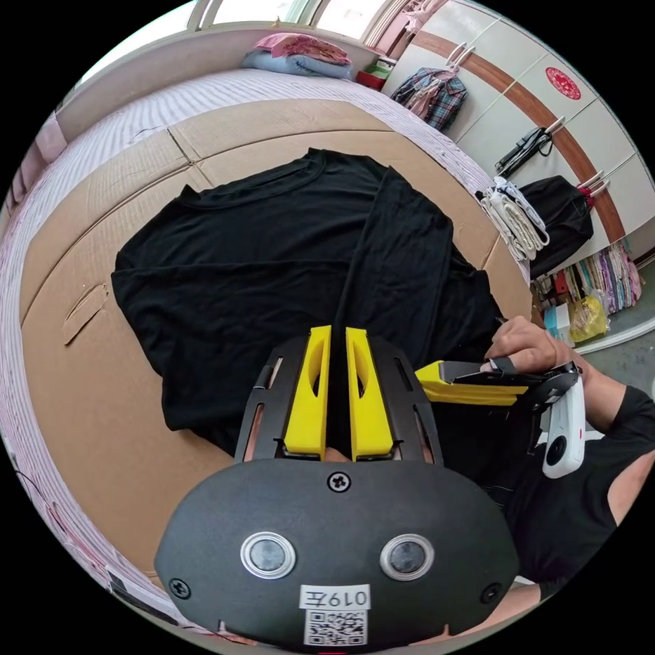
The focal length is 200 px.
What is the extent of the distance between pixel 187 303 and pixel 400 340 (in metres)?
0.333

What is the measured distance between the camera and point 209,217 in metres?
0.288

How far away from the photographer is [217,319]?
25.0 cm

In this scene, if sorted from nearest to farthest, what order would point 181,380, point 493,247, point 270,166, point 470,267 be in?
1. point 181,380
2. point 270,166
3. point 470,267
4. point 493,247

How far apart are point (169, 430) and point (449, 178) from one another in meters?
1.166

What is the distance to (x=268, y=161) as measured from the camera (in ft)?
1.202

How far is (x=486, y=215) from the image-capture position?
0.625 metres

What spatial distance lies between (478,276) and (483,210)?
22.26 inches

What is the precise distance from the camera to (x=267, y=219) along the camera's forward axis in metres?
0.312

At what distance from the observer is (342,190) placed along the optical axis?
38.2cm

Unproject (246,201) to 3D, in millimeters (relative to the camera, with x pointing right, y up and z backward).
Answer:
(-155, 238, -311)

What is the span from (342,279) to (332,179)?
0.920 ft

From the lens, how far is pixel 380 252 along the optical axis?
34.9cm

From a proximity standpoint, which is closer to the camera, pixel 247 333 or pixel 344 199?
pixel 247 333

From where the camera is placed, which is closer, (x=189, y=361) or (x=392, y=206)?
(x=189, y=361)

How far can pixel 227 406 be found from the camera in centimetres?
21.4

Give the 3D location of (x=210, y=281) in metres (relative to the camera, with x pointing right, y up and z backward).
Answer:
(-0.174, 0.069, -0.260)

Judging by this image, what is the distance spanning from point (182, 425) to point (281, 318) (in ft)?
0.648

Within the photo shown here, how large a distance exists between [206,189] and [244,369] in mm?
367

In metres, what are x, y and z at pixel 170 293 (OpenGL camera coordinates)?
(-0.233, 0.050, -0.236)

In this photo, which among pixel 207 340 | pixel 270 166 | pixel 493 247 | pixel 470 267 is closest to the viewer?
pixel 207 340

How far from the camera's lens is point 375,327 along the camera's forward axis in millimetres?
302

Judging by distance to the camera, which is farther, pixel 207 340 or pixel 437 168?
pixel 437 168
